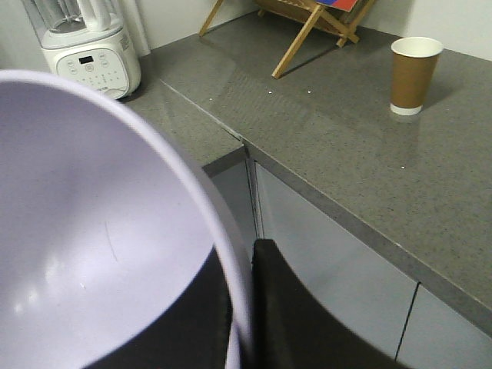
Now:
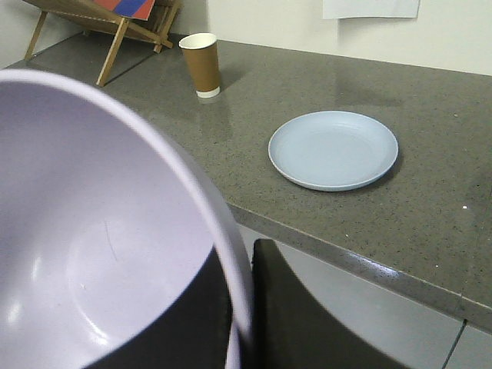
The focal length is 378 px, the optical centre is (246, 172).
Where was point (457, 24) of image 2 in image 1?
out of view
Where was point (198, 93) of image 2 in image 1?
[393, 107]
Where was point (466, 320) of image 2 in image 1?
out of view
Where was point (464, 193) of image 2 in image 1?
out of view
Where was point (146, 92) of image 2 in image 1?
[326, 94]
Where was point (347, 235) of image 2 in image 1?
out of view
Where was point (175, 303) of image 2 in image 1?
on the gripper
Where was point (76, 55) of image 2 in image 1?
[249, 37]
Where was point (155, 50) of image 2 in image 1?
[338, 44]
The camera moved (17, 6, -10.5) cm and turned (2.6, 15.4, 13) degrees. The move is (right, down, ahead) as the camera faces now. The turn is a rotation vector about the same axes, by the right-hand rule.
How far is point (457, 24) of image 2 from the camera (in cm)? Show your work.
Same point in image 1: out of view, so can't triangulate
Depth ≈ 83.2 cm
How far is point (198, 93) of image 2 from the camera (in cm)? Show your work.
Same point in image 1: (393, 107)
Lens distortion: small
With the camera's turn undone = (393, 107) rotated by (-2.6, -15.4, -13) degrees = (270, 110)
Disparity in x = 270 − 198 = 72 px
Pixels from centre = 270 − 246 = 24 px
Depth = (focal length × move right − pixels from centre × move ahead) / disparity = (378 × 17 − 24 × (-10.5)) / 72 = (6426 − (-252)) / 72 = 6678 / 72 = 92.8 cm
